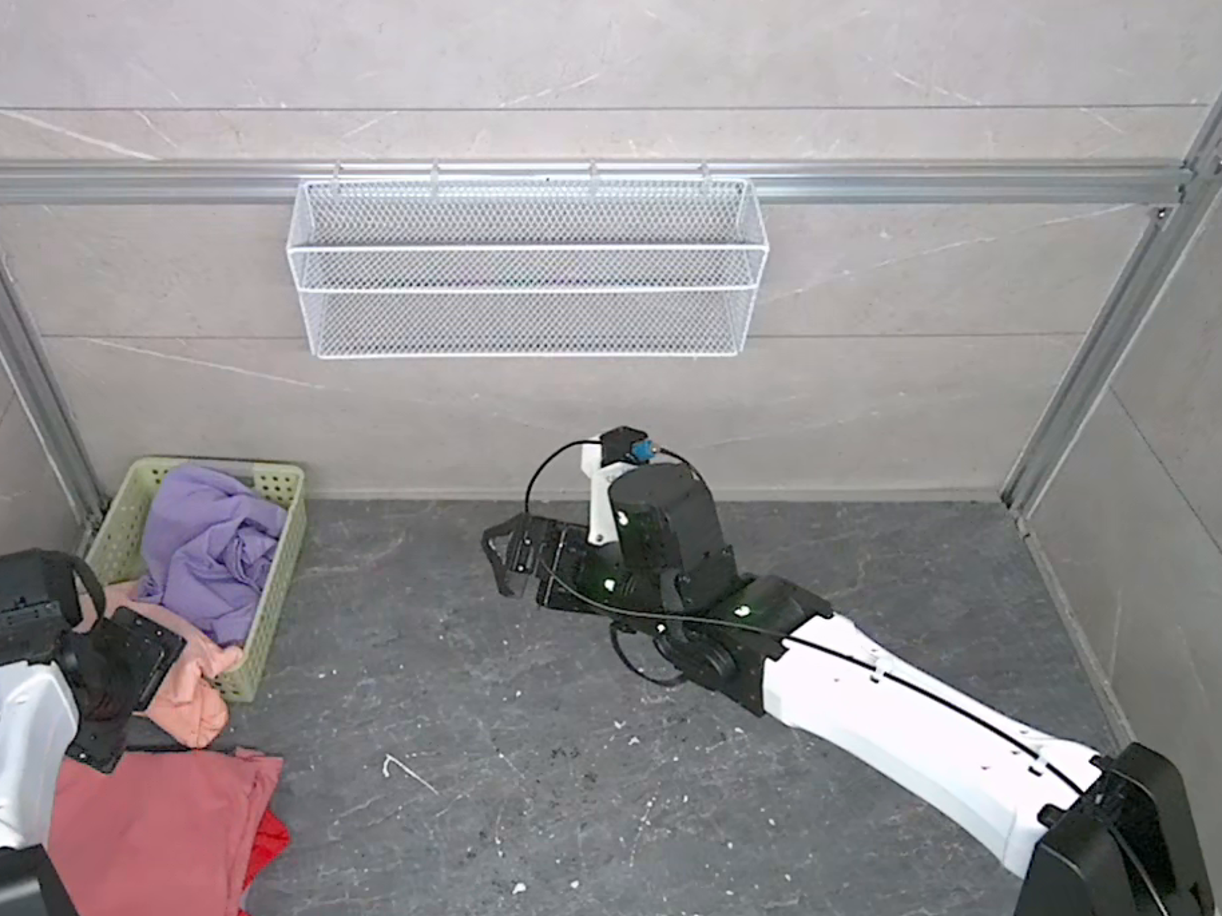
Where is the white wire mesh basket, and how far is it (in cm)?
(385, 280), 95.3 cm
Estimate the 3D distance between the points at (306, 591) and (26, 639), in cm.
51.8
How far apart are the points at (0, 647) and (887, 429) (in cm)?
100.3
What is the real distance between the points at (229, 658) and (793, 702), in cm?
57.5
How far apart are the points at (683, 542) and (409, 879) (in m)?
0.471
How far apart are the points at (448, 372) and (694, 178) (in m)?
0.346
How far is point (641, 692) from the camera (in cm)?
105.1
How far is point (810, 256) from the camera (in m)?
1.005
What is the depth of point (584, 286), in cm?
95.2
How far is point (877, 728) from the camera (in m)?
0.552
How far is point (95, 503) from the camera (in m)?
1.233
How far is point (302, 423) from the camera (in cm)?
117.1
